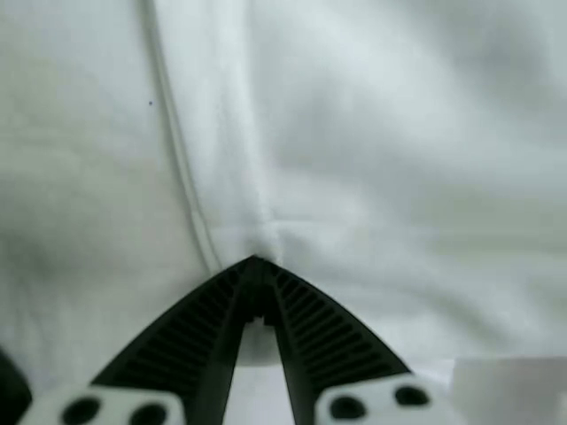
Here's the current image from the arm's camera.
**Question:** What depth would a depth sensor at the camera report for point x=177, y=24 (millimeters)?
**Answer:** 103 mm

**Question:** Quick one: point x=196, y=236 or point x=489, y=354, which is farther out from the camera?
**Answer:** point x=489, y=354

**Question:** In three-dimensional space, how far apart are point x=196, y=236 and point x=306, y=322 (millimeters)?
**Answer:** 43 mm

**Question:** Where along the depth axis is point x=158, y=152, counting from the camera (millimeters)?
**Answer:** 112 mm

**Question:** If you measured straight from point x=535, y=87 to point x=354, y=82 with a ruler, what would you get (millimeters)?
**Answer:** 54 mm

